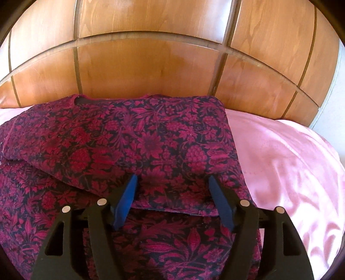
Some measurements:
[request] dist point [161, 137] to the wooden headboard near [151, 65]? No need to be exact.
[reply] Just about 25 centimetres.
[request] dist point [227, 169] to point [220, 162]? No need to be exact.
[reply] Just about 1 centimetre.
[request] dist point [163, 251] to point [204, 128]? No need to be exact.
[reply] Just about 14 centimetres.
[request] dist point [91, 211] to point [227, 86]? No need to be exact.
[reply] Just about 42 centimetres.
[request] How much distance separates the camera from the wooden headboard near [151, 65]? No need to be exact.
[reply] It's roughly 30 centimetres from the lens.
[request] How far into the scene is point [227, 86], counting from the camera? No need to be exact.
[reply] Somewhere near 35 centimetres.
